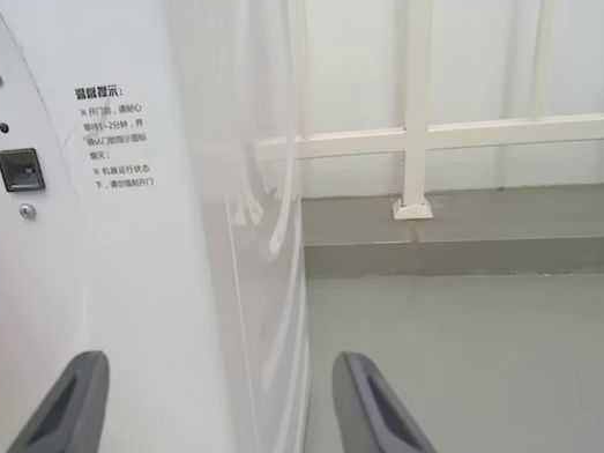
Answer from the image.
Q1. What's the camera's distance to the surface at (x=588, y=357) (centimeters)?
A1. 87.7 cm

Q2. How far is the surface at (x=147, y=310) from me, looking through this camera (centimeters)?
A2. 28.7 cm

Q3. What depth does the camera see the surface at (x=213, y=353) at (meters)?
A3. 0.294 m

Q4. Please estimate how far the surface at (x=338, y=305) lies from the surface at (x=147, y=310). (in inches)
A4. 31.6 in

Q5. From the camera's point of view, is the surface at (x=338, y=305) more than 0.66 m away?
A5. Yes

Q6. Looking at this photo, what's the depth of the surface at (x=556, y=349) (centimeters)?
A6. 89.9 cm

